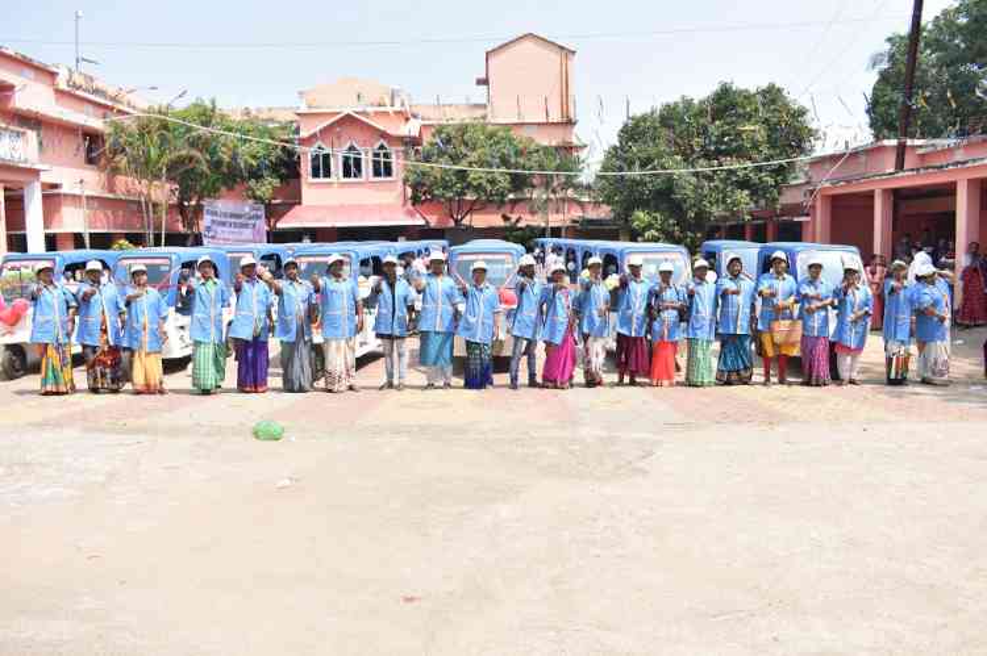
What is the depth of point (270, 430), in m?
8.914
